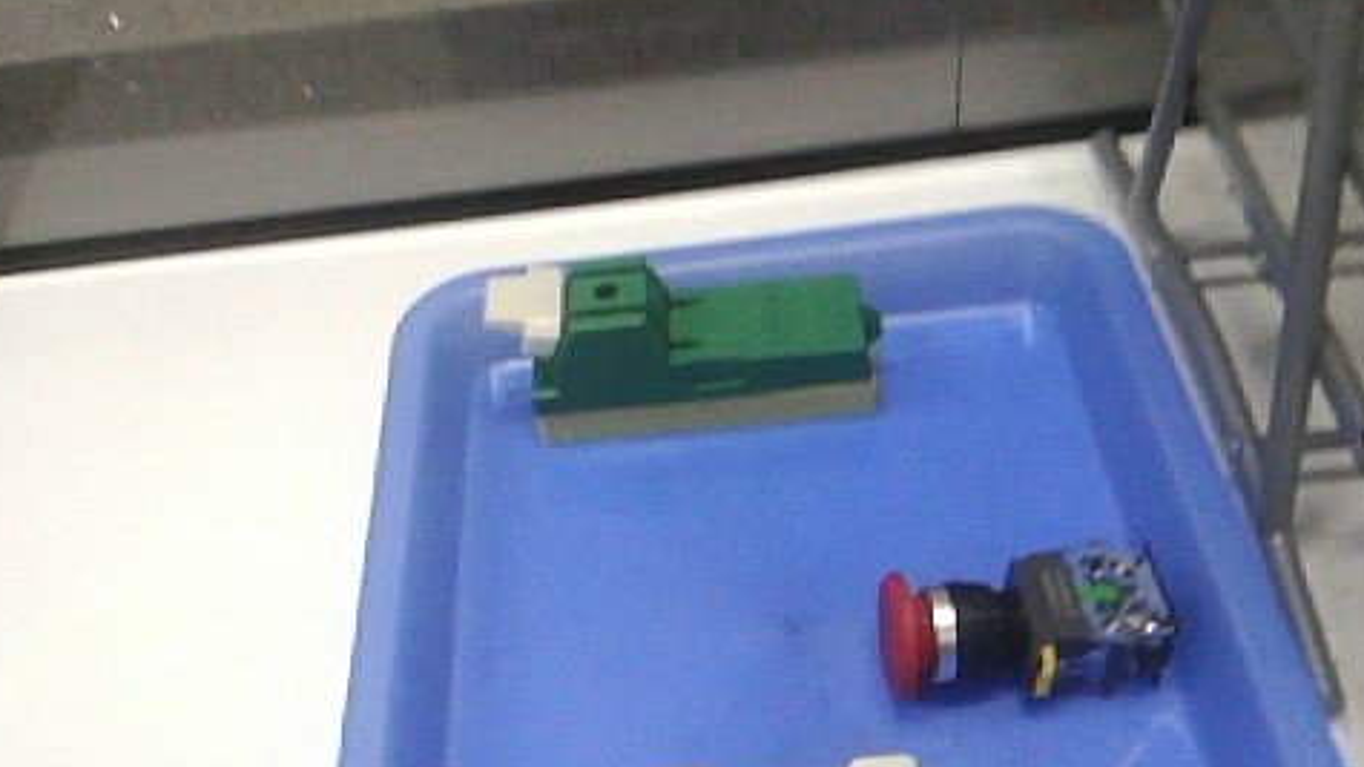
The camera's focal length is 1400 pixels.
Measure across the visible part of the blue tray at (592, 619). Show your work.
True size ~ 25.6 cm
Edge pixels: (346, 723), (1297, 652)
Size in pixels = sqrt((1297 - 346)**2 + (723 - 652)**2) = 954 px
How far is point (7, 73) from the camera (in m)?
0.536
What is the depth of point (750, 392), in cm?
47.5
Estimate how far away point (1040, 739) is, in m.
0.393
